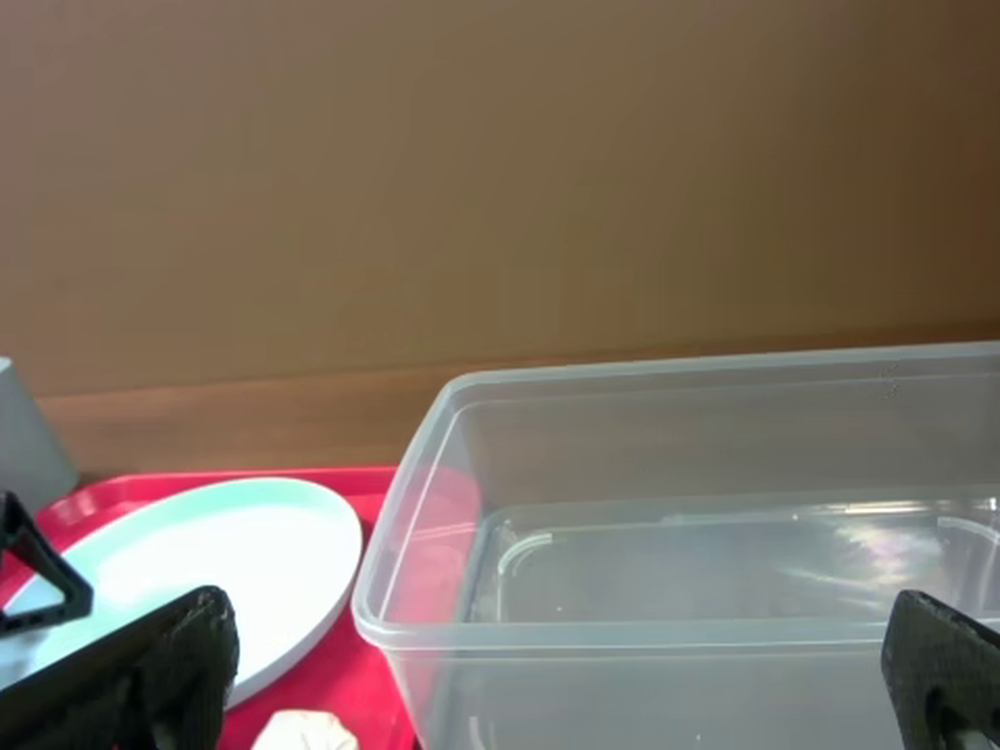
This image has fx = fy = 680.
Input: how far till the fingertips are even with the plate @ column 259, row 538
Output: About 0.249m
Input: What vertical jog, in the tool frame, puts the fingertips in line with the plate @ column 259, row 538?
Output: Down by 0.184m
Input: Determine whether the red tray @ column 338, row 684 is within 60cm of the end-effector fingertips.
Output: Yep
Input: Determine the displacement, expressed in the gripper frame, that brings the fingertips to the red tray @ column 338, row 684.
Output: Left by 0.104m, down by 0.189m, forward by 0.150m
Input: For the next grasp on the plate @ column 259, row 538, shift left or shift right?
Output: Left
